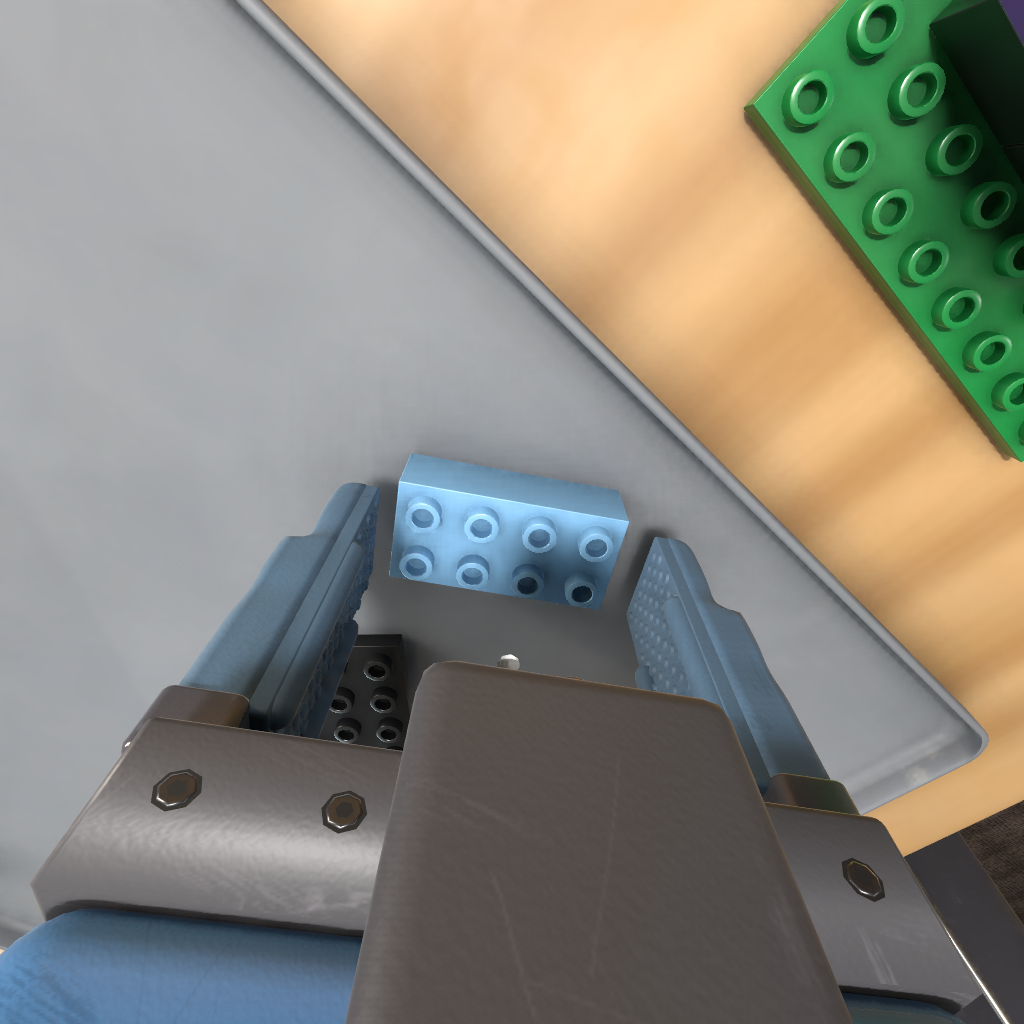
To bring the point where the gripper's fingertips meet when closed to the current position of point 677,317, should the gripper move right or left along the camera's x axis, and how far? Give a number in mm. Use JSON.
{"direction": "right", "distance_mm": 45}

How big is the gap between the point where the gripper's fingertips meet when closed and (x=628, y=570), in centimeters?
4.9

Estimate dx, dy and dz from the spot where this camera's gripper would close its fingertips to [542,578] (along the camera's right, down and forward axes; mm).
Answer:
(9, 7, 2)

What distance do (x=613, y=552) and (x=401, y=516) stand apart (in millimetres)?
60

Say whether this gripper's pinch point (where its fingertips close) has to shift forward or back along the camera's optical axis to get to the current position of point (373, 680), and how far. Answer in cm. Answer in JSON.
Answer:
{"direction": "forward", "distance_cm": 4.0}

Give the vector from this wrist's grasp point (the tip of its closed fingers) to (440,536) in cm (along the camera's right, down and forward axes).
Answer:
(-2.0, -0.5, 0.0)

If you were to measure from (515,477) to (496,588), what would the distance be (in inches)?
1.31

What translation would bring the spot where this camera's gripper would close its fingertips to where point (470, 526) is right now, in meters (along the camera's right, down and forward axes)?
(-0.011, -0.008, -0.006)

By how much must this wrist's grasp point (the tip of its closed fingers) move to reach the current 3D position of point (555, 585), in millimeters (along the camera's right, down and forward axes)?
(13, 10, 8)

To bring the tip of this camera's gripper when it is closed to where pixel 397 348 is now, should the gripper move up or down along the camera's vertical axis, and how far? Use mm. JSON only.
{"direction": "up", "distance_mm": 56}

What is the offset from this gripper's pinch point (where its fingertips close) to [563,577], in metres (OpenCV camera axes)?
(0.015, 0.007, 0.007)

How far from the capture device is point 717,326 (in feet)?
0.499

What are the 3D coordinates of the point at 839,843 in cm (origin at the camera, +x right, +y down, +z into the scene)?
(4.1, 4.1, 7.0)

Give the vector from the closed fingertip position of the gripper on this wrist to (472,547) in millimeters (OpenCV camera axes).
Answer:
(-11, -2, 2)

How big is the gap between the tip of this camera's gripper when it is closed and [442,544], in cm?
1.9

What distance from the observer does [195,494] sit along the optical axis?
0.174 m

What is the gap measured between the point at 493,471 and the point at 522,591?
3.6cm

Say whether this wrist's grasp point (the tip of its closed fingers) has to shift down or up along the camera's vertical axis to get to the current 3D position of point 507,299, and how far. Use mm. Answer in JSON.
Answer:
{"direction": "up", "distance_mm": 67}

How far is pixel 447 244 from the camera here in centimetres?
14.0

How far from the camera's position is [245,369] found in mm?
155
